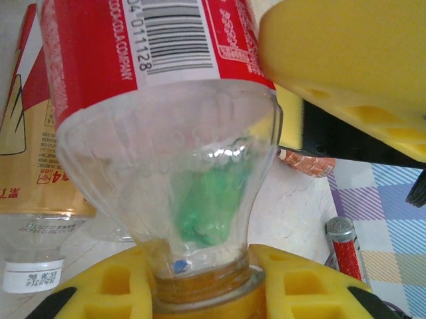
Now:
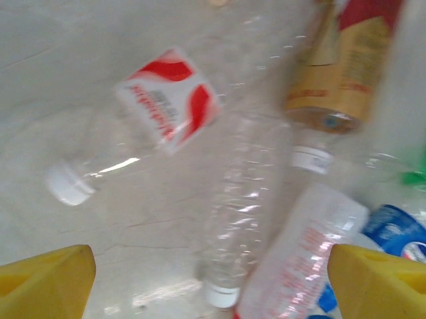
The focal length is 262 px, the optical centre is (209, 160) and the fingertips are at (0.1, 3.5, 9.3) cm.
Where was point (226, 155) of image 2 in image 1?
out of view
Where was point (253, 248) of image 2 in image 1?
out of view
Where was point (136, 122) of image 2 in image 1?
out of view
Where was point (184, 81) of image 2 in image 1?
out of view
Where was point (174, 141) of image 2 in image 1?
out of view
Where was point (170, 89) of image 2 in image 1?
out of view
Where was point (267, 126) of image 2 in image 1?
out of view
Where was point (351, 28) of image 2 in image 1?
[39, 105]
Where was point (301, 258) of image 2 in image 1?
out of view
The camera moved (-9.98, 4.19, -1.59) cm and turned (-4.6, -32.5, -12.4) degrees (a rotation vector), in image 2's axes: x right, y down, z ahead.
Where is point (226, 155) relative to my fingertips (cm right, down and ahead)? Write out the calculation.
Same point in image 1: out of view, so can't triangulate
Depth ≈ 23.8 cm
Right of the camera = (x - centre x) · depth / focal length = (226 - 209) · 23.8 / 262 = 1.5 cm
Down from the camera = (y - centre y) · depth / focal length = (155 - 160) · 23.8 / 262 = -0.5 cm
Offset = (right, down, depth) - fingertips = (1.5, -0.5, 23.8) - (0.1, 3.5, 9.3) = (1.4, -4.0, 14.5) cm
Is that point where the fingertips would close? no
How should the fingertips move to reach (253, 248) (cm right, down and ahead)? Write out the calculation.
Same point in image 1: out of view, so can't triangulate
Depth ≈ 24.5 cm
Right of the camera = (x - centre x) · depth / focal length = (253 - 209) · 24.5 / 262 = 4.1 cm
Down from the camera = (y - centre y) · depth / focal length = (248 - 160) · 24.5 / 262 = 8.2 cm
Offset = (right, down, depth) - fingertips = (4.1, 8.2, 24.5) - (0.1, 3.5, 9.3) = (4.0, 4.7, 15.2) cm
Is that point where the fingertips would close? no
